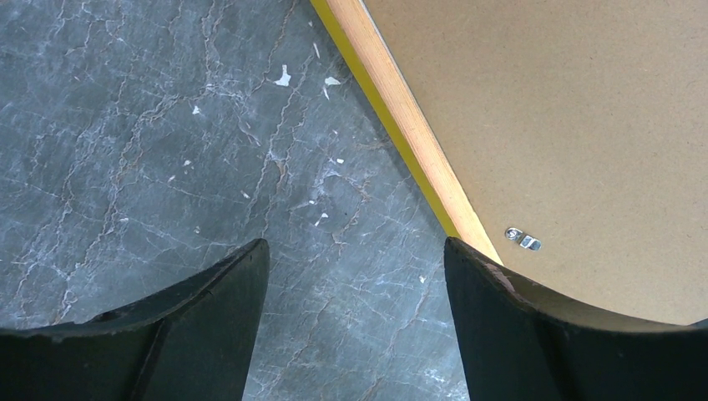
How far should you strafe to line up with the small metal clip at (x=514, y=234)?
10.3 centimetres to the right, roughly.
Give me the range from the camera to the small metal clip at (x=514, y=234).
I'd say 23.3 centimetres.
